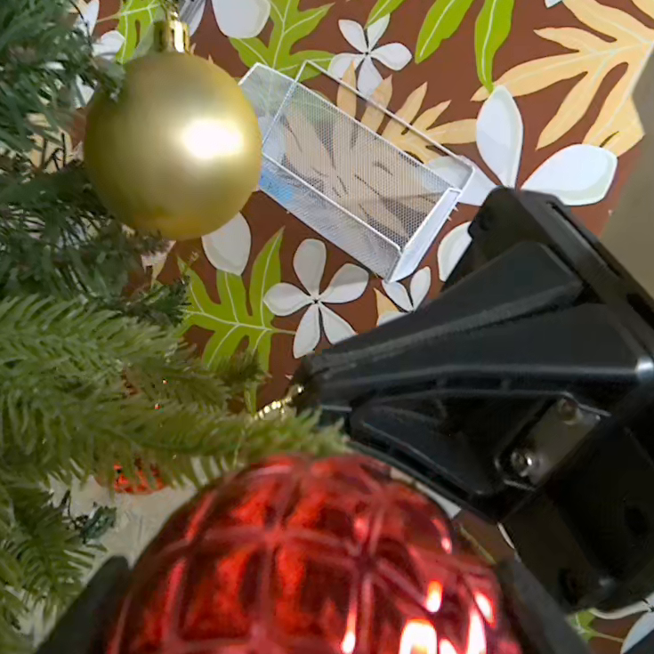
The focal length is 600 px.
Is pulling the gold ornament at (175, 135) to the left in the photo a way to move it away from the red ornament at (311, 647)?
[a] no
[b] yes
=> b
If a gradient fades the image to black at its top edge, which of the gold ornament at (175, 135) or the red ornament at (311, 647) would be dimmed more?
[a] the red ornament
[b] the gold ornament
=> b
If the red ornament at (311, 647) and the gold ornament at (175, 135) were accidentally swapped, on which side of the gold ornament at (175, 135) would the red ornament at (311, 647) then be, left or right?
[a] left
[b] right
=> a
